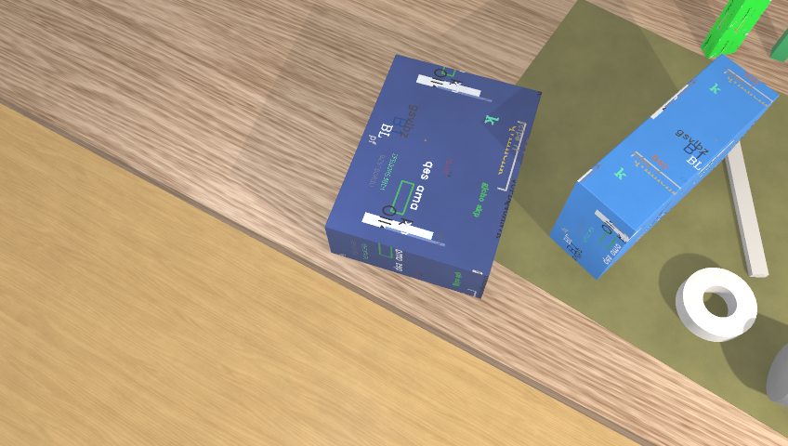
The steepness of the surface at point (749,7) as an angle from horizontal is 90°.
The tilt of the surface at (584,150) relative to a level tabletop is 0°.
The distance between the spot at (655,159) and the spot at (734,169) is 18 centimetres.
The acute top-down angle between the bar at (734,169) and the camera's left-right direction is 88°.
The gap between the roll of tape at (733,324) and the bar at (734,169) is 2 centimetres.
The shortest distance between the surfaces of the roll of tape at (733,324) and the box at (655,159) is 6 centimetres.
